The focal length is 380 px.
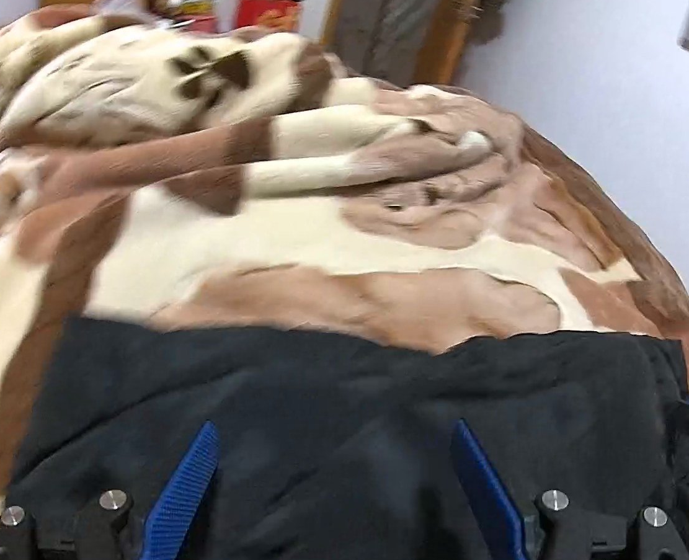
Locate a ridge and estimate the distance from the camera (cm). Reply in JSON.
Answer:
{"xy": [141, 80], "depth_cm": 40.4}

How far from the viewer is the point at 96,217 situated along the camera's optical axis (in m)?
0.331

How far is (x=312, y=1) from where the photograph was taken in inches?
79.97

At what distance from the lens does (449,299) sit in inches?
14.66

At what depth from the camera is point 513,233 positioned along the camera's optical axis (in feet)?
1.718

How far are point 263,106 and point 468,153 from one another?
318 mm

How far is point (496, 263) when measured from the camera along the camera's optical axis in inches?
17.79

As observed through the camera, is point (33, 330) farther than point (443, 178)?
No

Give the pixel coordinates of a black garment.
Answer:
[339,390]

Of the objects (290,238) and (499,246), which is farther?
(499,246)

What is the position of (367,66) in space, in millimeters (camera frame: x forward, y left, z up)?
(2683, -190, 1705)

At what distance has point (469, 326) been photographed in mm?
352

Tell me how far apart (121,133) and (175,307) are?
0.295m

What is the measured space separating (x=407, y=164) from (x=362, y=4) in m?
2.598

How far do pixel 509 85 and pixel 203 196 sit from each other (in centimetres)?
217.7

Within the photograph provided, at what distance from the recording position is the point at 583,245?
1.810ft

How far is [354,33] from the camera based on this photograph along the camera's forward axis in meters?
2.455

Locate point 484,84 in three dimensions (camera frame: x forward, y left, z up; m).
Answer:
(2.145, -0.913, 1.297)

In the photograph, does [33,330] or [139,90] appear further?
[139,90]
